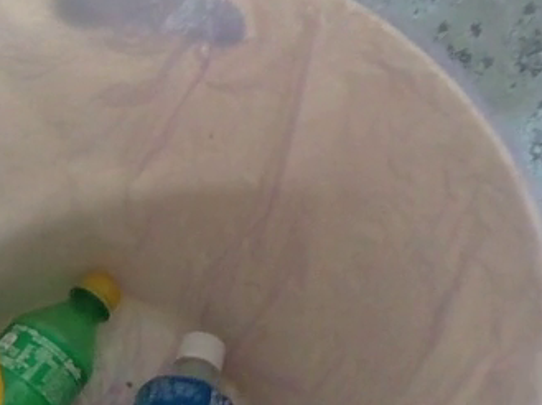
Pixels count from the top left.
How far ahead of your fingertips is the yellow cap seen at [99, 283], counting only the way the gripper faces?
~0.277m

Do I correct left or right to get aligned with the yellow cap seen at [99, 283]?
left

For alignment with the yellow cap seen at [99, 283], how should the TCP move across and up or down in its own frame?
left: 0.114m, then down: 0.206m

